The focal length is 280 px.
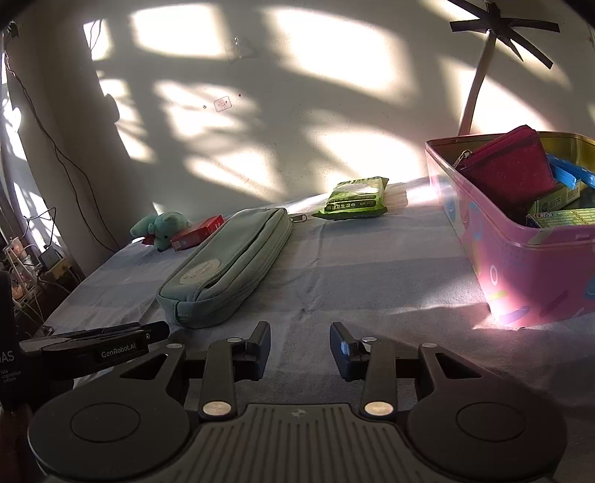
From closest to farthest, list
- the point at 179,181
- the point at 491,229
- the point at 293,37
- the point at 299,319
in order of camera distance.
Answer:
the point at 491,229
the point at 299,319
the point at 293,37
the point at 179,181

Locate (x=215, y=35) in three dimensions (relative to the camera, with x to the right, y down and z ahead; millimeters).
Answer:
(-148, -393, 344)

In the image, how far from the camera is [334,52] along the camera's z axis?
33.4 centimetres

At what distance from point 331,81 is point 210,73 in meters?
0.218

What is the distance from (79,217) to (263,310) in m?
0.757

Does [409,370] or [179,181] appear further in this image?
[179,181]

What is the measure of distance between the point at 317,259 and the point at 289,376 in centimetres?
13.9

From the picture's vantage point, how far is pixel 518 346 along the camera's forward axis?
12.3 centimetres

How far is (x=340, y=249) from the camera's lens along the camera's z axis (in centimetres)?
28.5

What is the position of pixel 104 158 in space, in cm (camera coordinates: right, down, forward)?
(-51.6, -26.9, 55.3)

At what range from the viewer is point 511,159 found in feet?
0.623

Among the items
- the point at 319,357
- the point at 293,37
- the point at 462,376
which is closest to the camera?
the point at 462,376

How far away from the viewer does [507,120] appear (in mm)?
311

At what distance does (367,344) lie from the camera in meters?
0.095

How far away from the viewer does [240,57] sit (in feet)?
1.201

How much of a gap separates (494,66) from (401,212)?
0.308m

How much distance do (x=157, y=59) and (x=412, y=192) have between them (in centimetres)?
53.8

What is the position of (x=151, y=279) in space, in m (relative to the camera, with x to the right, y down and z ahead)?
(-0.230, 0.028, 0.383)

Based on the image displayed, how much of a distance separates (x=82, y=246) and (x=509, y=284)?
3.032ft

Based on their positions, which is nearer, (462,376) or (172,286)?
(462,376)

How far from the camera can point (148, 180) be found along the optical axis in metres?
0.562

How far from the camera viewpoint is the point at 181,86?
413 mm

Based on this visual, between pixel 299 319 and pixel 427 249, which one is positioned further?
pixel 427 249
